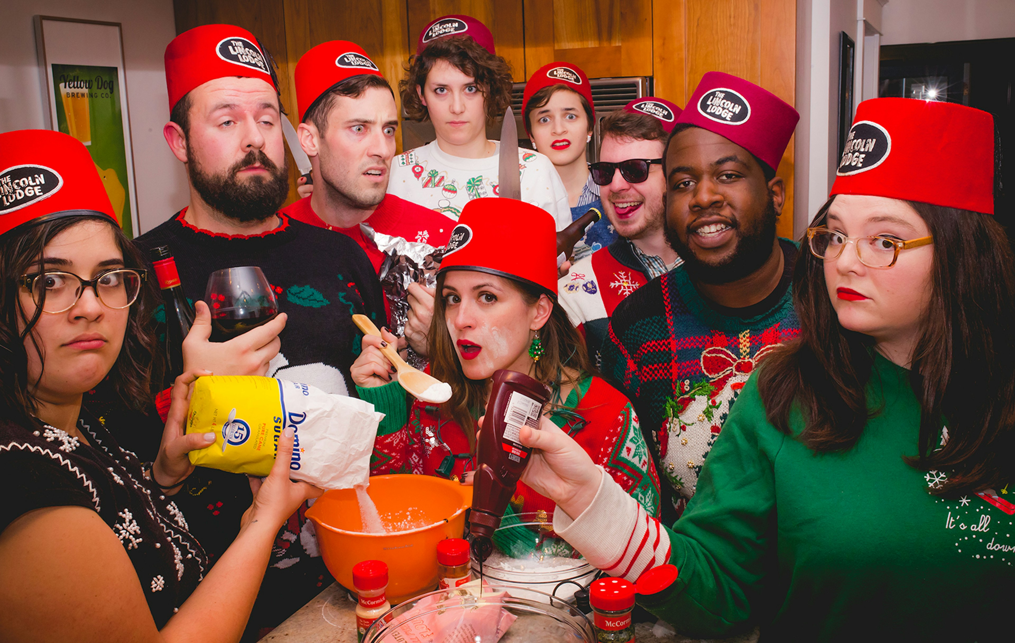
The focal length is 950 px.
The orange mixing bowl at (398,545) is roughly 20 centimeters across.
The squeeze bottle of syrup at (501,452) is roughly 6 centimeters across.
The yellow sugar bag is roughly 12 centimeters across.
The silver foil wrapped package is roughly 11 centimeters across.
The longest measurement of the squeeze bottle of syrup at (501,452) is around 21 centimeters.
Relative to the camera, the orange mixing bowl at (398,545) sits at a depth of 117 centimeters.
